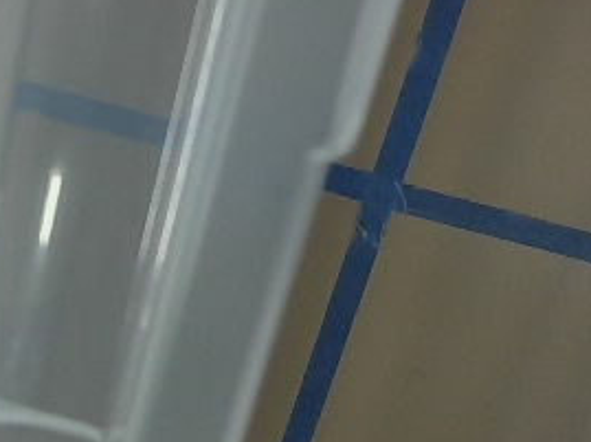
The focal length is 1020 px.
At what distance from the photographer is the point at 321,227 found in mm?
330

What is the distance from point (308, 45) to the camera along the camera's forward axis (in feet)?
0.998

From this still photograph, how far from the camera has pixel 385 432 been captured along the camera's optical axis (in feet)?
1.195

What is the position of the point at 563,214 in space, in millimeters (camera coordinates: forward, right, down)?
(326, 85, -2)

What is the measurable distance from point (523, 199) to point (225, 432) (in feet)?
0.439

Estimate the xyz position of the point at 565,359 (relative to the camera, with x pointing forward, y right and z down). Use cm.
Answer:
(34.9, 9.2, 4.7)

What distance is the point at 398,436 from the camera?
14.37 inches

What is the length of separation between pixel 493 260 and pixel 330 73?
0.271 feet

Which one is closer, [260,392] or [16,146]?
[16,146]

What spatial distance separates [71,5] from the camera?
0.301 m

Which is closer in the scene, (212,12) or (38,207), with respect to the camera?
(212,12)

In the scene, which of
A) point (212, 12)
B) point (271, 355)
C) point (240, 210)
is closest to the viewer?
point (212, 12)

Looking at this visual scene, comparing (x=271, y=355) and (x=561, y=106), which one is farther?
(x=271, y=355)

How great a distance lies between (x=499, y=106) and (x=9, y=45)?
0.491ft

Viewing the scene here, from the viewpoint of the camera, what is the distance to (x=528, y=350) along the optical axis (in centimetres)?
34.8

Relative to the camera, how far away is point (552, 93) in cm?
30.9

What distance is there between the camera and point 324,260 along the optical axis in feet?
1.100

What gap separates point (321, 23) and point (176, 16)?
4.3 cm

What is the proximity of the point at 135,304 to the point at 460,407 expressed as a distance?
118mm

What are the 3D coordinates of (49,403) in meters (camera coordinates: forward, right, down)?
(0.362, -0.087, 0.064)

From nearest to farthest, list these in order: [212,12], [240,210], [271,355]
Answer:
[212,12], [240,210], [271,355]

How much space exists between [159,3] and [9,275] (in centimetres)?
10.7

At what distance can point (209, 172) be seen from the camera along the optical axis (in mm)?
323
